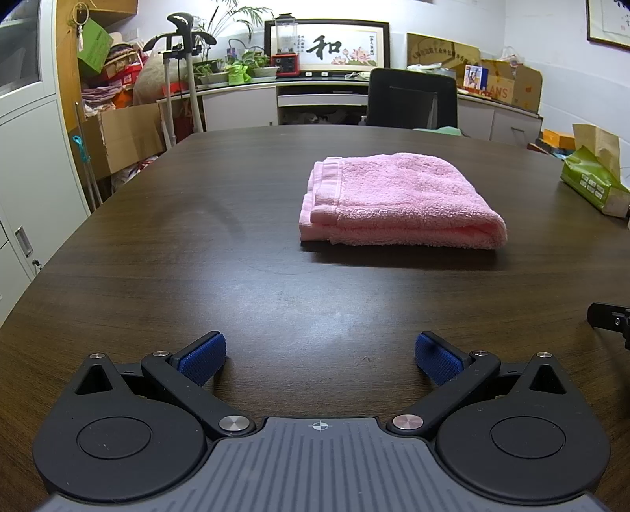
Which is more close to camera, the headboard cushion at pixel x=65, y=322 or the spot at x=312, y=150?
I can't find the headboard cushion in this picture.
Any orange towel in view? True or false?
False
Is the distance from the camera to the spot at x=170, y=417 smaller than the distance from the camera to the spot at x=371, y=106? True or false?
True
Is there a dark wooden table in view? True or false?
True
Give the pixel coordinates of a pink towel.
x=398, y=201
